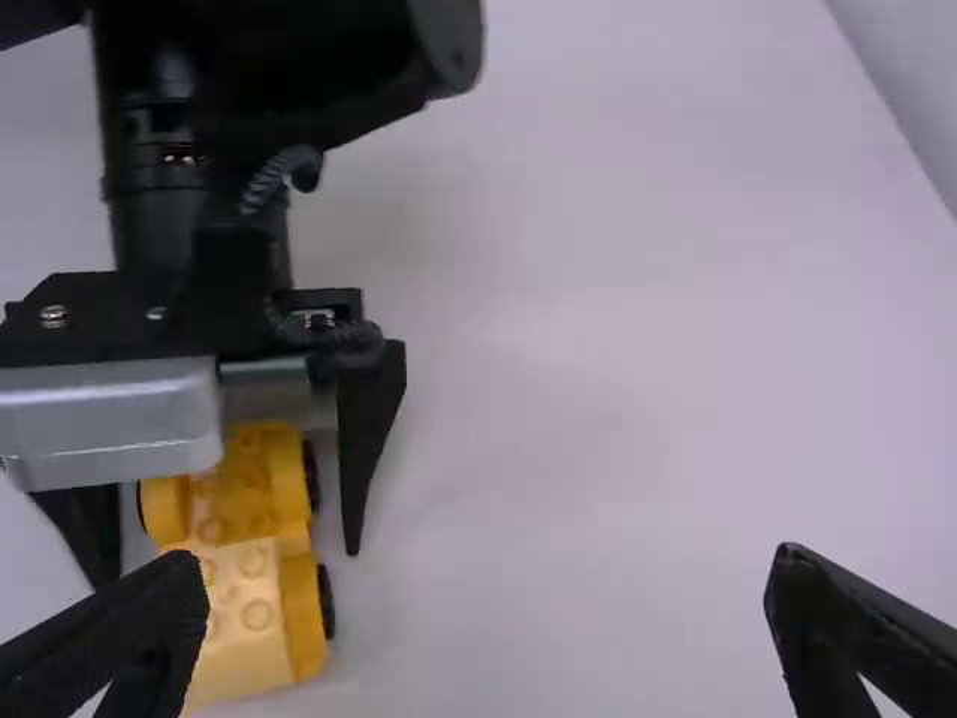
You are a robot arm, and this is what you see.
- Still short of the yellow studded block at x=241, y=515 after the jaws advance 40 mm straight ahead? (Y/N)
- Y.
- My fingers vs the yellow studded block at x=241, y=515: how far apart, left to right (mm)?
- 83 mm left.
